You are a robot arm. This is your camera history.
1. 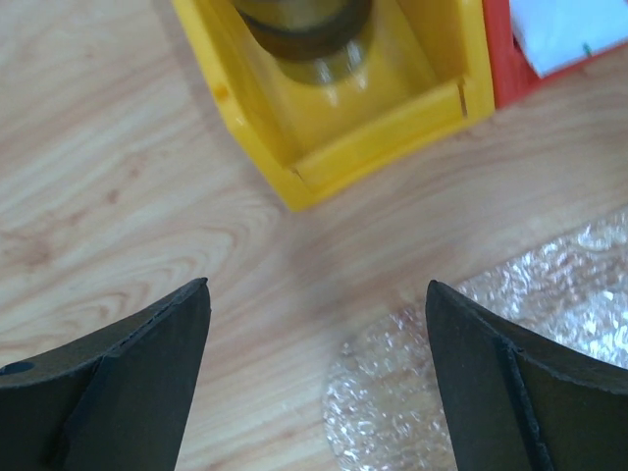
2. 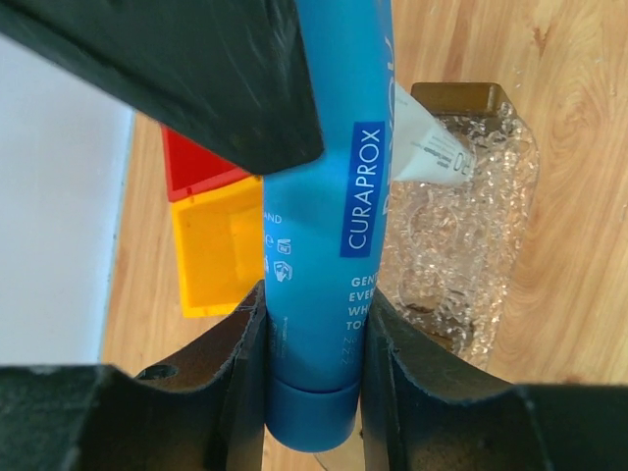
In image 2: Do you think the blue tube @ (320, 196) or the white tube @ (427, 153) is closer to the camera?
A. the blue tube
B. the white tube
A
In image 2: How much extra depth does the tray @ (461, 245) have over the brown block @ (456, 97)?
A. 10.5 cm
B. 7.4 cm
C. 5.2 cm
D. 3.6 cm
B
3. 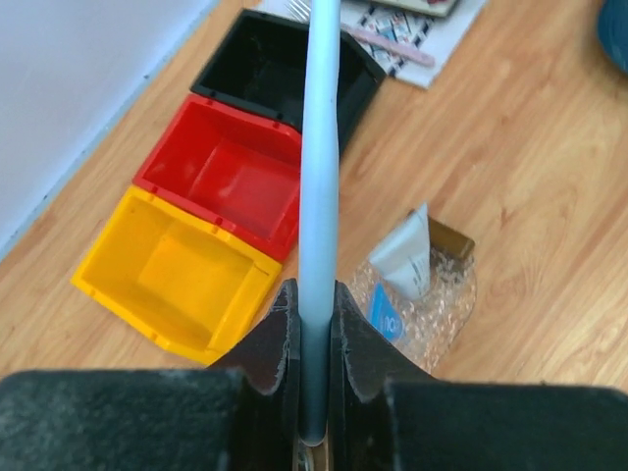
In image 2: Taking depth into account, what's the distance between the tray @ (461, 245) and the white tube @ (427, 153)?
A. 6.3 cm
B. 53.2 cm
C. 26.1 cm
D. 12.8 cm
D
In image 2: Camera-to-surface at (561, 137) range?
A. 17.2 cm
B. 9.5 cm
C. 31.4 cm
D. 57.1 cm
C
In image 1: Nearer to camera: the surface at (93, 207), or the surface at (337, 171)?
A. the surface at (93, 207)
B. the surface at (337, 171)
B
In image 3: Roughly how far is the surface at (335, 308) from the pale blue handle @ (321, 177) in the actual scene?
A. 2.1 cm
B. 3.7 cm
B
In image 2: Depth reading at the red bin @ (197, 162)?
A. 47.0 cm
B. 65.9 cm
A
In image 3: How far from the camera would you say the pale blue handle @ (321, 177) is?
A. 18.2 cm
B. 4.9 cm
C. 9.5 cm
C
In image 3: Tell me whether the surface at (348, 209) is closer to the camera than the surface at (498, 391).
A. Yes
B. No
B
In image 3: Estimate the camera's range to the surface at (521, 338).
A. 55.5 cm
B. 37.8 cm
B
